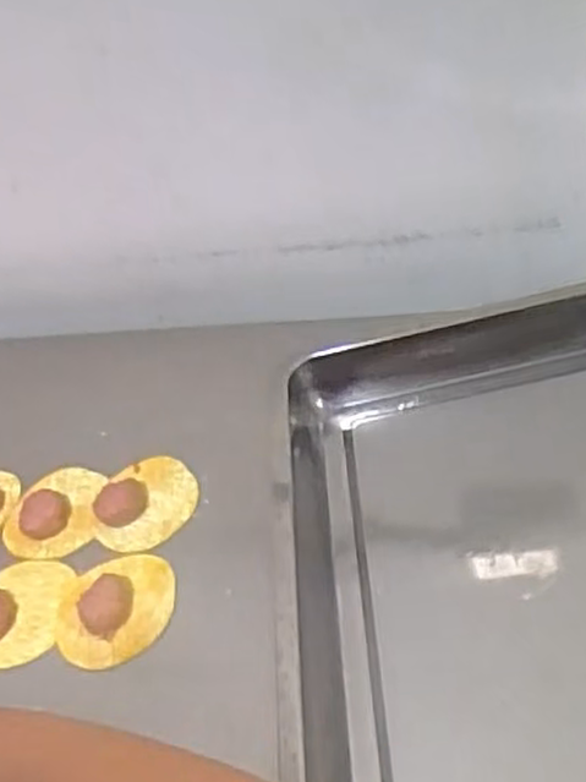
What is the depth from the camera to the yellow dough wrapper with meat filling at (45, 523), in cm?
66.4
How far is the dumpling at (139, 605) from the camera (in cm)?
58.7
